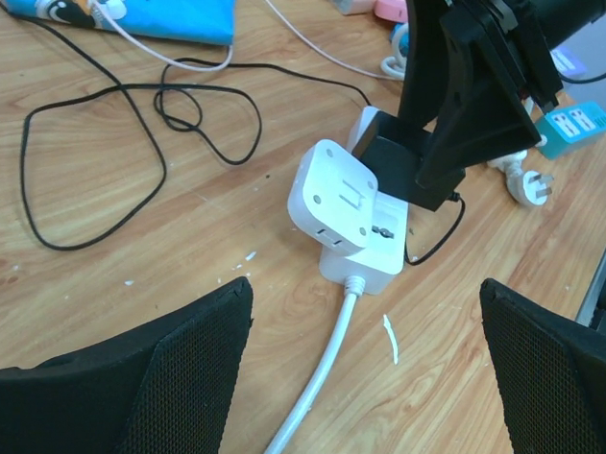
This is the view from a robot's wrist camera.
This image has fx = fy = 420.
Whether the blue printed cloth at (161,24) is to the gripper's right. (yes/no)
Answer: no
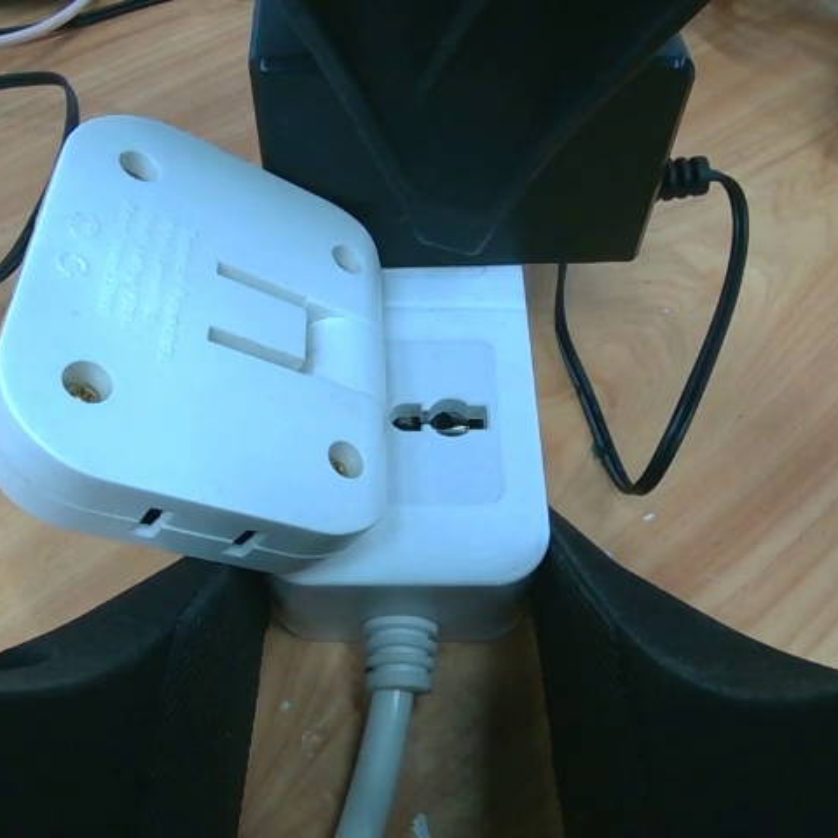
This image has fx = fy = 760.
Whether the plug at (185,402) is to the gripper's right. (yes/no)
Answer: no
